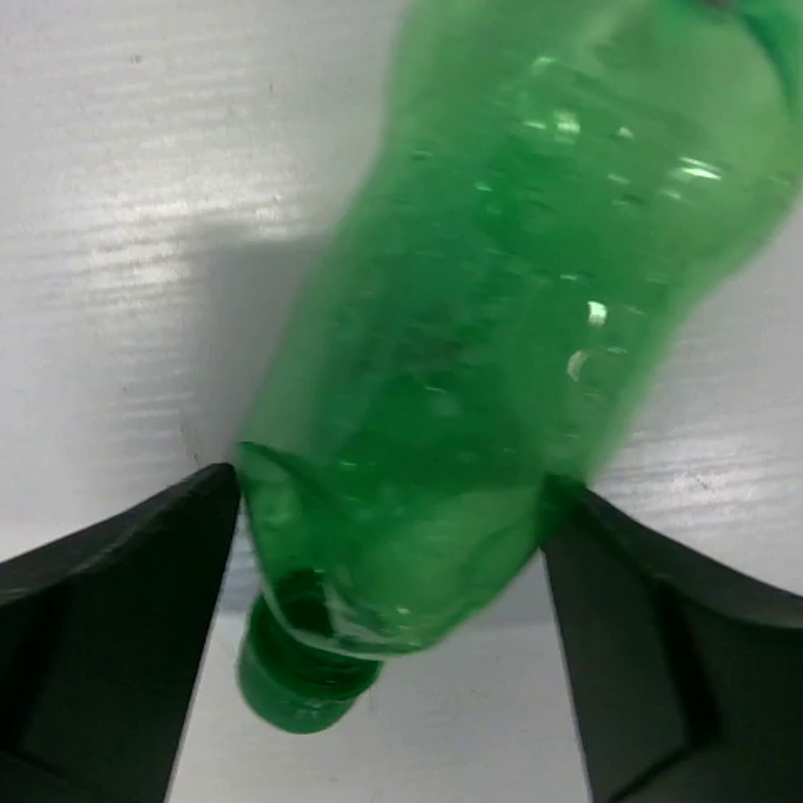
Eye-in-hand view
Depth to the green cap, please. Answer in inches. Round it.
Its depth is about 5 inches.

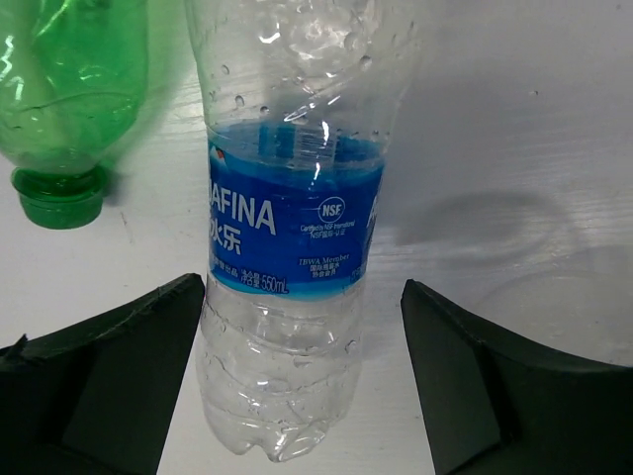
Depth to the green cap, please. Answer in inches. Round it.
Its depth is about 6 inches.

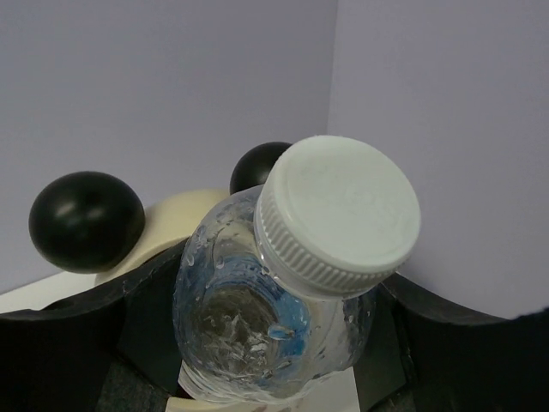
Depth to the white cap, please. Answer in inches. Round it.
Its depth is about 3 inches.

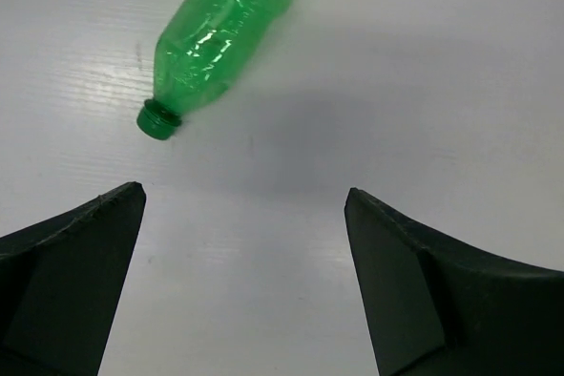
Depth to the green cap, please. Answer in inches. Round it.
Its depth is about 11 inches.

